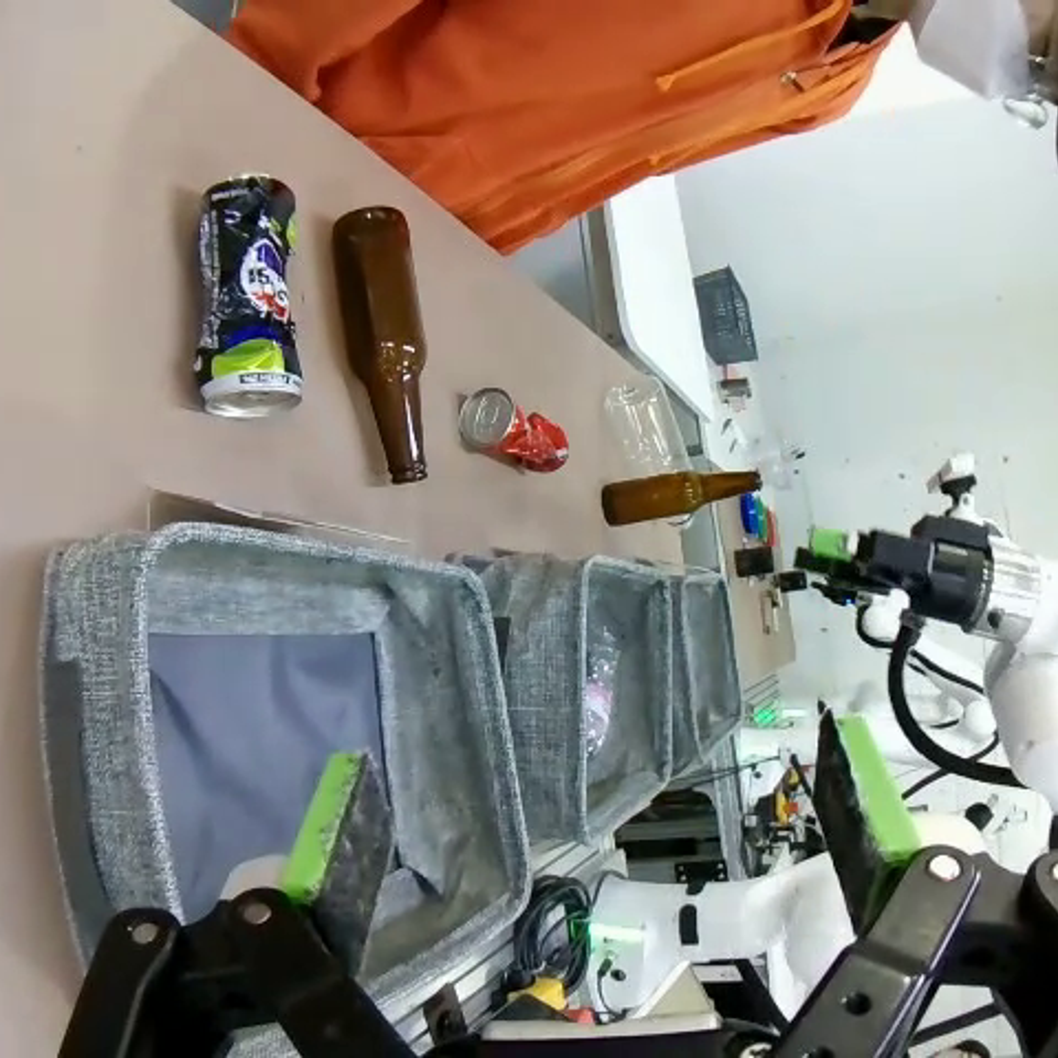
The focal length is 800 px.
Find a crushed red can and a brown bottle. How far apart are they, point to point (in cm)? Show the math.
Crushed red can: at (497, 428), depth ~ 66.2 cm
Brown bottle: at (380, 307), depth ~ 51.2 cm
Offset in the image plane ~ 9.2 cm
Depth offset = 66.2 - 51.2 = 15.0 cm
Distance = sqrt(offset in the image plane**2 + depth offset**2) = sqrt(9.2**2 + 15.0**2) = 17.6 cm
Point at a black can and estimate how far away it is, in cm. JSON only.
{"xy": [247, 358], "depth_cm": 38.7}
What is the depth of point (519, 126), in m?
0.615
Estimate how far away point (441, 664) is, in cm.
52.5
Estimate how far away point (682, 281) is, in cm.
171.8
